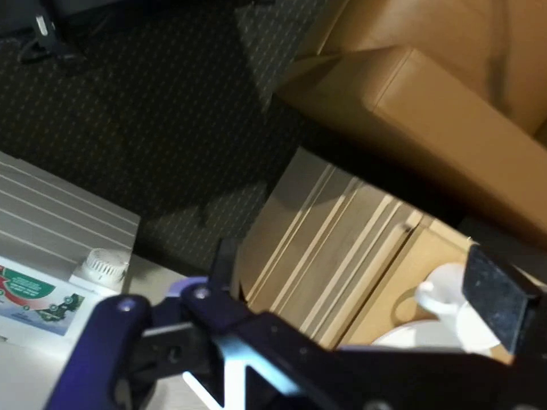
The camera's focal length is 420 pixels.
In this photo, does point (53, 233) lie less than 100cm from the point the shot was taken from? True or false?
True.

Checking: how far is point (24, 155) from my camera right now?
115.7cm.

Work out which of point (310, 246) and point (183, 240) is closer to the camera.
Point (310, 246).

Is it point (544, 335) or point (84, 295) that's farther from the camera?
Point (84, 295).

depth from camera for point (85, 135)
117.5cm.

